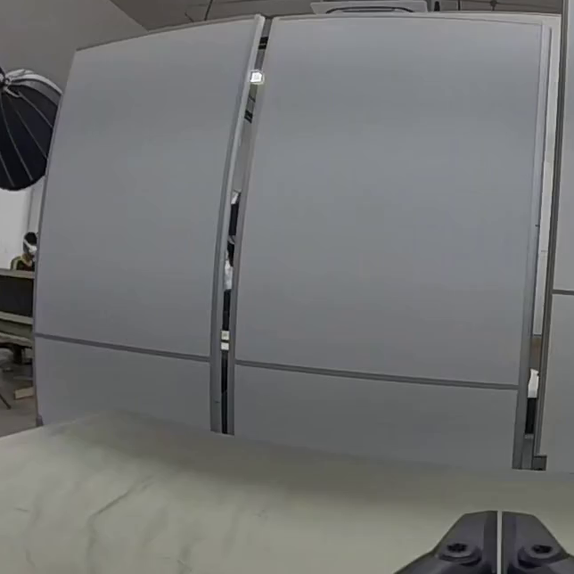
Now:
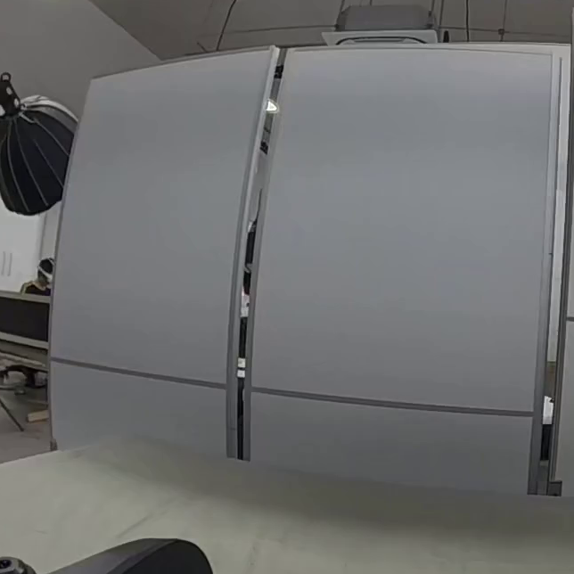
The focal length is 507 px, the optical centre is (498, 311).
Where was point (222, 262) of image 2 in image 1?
[205, 234]
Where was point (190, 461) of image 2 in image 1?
[173, 435]
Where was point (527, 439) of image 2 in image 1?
[512, 413]
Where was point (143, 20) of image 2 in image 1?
out of view
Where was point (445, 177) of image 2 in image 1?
[431, 148]
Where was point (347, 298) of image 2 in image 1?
[331, 269]
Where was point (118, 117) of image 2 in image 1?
[101, 89]
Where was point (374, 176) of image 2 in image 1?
[359, 147]
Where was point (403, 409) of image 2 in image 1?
[387, 382]
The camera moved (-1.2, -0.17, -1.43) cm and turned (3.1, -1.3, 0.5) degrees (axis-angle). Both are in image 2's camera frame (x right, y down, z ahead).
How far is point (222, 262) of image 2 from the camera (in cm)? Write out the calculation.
Match in image 1: (205, 234)
Lens distortion: too large to triangulate
Depth ≈ 155.7 cm
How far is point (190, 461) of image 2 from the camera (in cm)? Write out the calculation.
Match in image 1: (173, 435)
Lens distortion: too large to triangulate
Depth ≈ 109.7 cm
